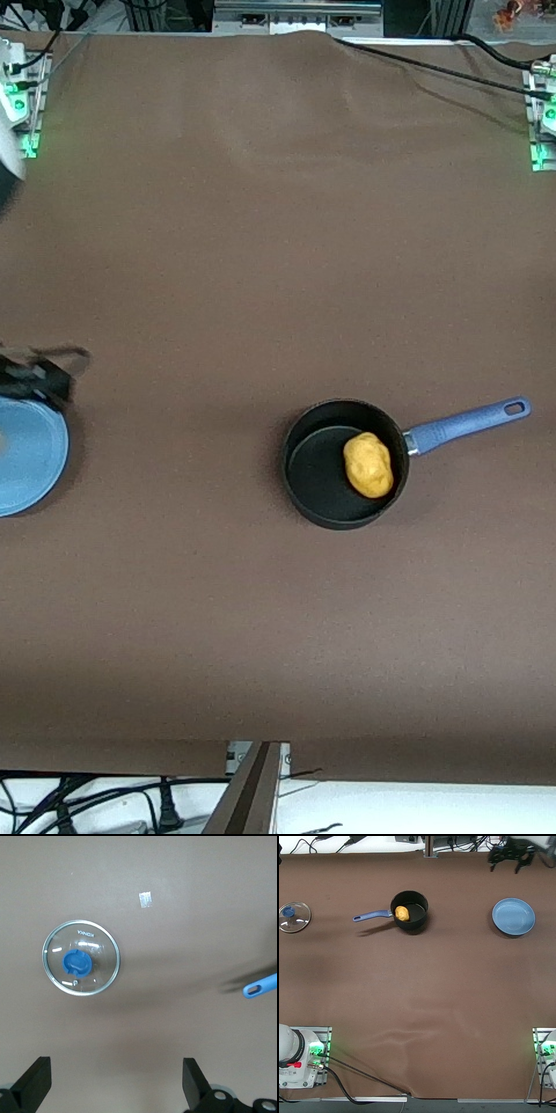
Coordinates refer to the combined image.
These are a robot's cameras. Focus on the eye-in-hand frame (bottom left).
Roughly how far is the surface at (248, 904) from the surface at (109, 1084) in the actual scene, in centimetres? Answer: Estimated: 55.0 centimetres.
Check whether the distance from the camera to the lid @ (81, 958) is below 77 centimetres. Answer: Yes.
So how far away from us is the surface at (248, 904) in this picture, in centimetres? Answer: Roughly 49.0 centimetres from the viewpoint.
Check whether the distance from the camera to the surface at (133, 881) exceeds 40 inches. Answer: No.
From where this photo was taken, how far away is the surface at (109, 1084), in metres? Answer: Somewhere near 0.582 metres.
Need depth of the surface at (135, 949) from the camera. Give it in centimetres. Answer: Somewhere near 50.2 centimetres.
